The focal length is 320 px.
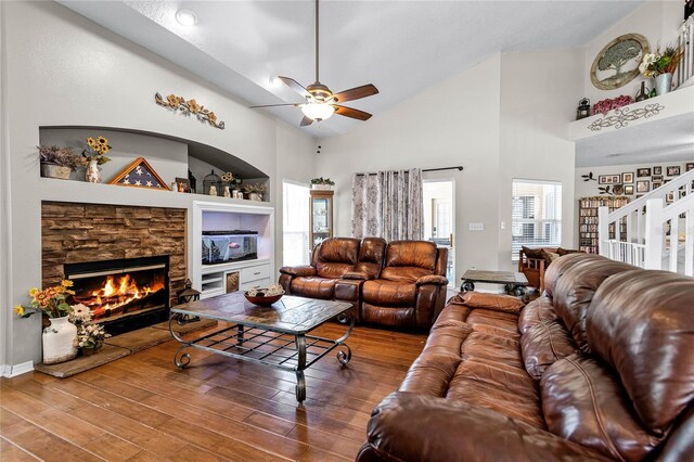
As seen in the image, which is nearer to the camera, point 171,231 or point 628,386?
point 628,386

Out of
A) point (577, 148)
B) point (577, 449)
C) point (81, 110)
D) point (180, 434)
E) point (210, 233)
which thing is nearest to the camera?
point (577, 449)

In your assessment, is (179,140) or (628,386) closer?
(628,386)

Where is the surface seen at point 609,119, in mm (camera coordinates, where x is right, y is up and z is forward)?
(4078, 1724, 5012)

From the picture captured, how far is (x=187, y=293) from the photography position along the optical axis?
12.2ft

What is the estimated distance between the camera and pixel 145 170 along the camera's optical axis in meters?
3.77

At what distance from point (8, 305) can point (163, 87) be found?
2.59 metres

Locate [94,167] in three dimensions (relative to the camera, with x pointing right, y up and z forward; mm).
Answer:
(-2487, 626, 3188)

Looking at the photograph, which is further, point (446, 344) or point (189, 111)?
point (189, 111)

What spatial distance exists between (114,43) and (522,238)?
631cm

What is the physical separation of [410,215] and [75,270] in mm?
4680

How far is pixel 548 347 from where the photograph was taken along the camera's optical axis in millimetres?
1565

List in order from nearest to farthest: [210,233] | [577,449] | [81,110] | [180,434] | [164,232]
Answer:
[577,449]
[180,434]
[81,110]
[164,232]
[210,233]

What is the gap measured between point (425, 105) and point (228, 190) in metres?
3.80

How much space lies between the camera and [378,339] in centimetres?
339

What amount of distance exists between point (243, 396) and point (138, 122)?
3035 millimetres

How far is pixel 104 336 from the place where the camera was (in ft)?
9.93

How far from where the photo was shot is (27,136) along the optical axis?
8.64 feet

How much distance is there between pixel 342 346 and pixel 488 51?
5.02 metres

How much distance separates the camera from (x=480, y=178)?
18.0ft

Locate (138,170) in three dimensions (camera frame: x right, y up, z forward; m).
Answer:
(-2.38, 0.69, 3.68)

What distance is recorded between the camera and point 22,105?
102 inches

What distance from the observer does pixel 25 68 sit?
2607 millimetres
